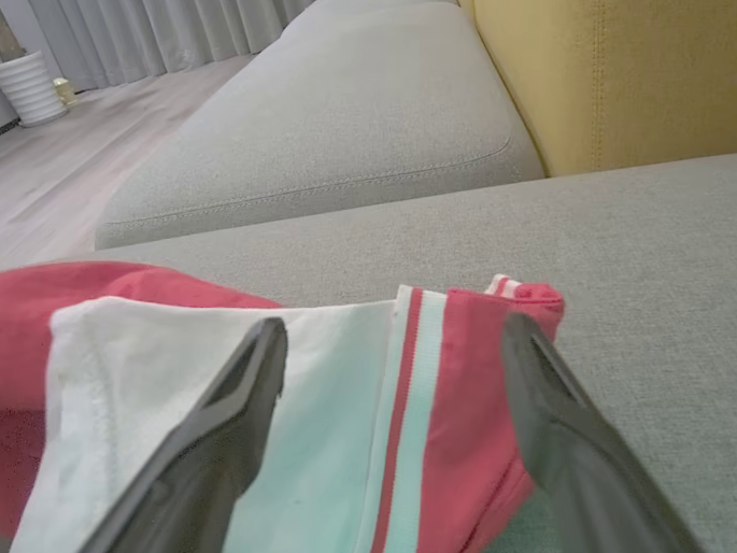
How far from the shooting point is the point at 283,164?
0.631 meters

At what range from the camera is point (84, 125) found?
9.591 ft

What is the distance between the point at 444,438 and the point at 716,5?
45.5cm

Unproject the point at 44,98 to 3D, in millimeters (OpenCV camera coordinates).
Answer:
(-1936, -1065, 3223)

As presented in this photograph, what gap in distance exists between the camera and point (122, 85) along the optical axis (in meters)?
3.859

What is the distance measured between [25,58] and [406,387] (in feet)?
12.444

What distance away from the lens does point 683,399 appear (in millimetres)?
205

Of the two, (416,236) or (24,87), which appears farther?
(24,87)

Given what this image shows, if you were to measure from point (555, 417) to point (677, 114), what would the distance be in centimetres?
48.9

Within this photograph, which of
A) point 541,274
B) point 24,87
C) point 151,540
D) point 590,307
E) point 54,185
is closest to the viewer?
point 151,540

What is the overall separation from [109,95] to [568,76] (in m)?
3.718

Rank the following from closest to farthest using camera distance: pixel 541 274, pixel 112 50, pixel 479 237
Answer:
pixel 541 274 → pixel 479 237 → pixel 112 50

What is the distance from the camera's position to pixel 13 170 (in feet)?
7.965

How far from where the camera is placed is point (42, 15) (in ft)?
12.059

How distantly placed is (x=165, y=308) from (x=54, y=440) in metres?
0.048

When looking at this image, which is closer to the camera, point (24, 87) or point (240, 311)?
point (240, 311)

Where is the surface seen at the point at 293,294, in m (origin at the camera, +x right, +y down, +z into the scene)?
(-0.046, 0.011, 0.328)

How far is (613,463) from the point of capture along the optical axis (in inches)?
2.82

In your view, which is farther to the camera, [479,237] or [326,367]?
[479,237]

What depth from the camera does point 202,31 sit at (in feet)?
12.023

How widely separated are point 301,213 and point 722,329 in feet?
1.500

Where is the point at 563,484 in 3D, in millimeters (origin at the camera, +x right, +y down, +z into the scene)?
(29, 31, 76)

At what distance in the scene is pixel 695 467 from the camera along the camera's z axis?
0.182 meters
